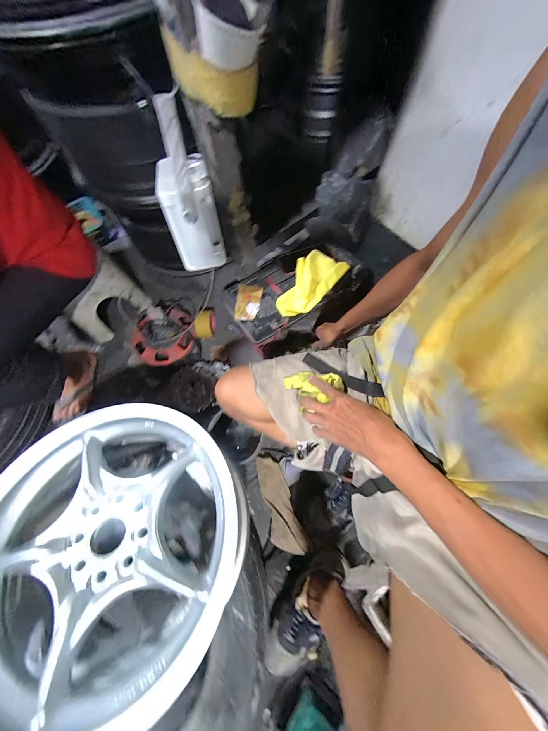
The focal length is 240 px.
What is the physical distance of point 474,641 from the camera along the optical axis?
0.227m

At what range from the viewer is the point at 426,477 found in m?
0.266

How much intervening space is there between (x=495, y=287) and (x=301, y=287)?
49.4 cm

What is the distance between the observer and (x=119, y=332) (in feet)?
2.860

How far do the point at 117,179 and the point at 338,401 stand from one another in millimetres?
771

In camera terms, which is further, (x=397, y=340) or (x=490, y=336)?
(x=397, y=340)

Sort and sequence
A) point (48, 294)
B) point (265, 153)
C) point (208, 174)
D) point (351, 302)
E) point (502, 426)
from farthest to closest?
point (265, 153) > point (351, 302) > point (48, 294) > point (208, 174) > point (502, 426)

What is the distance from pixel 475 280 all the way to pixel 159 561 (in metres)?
0.521

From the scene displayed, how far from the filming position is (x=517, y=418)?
19.2cm

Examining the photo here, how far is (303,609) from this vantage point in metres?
0.478

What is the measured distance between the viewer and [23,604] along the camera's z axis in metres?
0.354

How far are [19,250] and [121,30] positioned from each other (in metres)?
0.432

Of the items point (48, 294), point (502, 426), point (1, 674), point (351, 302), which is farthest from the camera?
point (351, 302)

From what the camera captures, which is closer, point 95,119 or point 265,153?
point 95,119

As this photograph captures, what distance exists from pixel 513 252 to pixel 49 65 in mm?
808

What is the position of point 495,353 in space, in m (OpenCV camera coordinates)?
(0.192, -0.010, 0.206)

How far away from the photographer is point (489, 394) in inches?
8.49

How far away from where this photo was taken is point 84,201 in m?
0.846

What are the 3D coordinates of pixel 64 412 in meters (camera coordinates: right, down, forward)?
(-0.633, 0.142, 0.706)

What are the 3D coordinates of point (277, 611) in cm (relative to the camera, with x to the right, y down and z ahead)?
(0.8, 57.1, 54.3)

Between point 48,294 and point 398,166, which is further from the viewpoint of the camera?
point 48,294

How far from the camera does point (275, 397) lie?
45.3cm

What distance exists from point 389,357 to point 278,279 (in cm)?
46.2
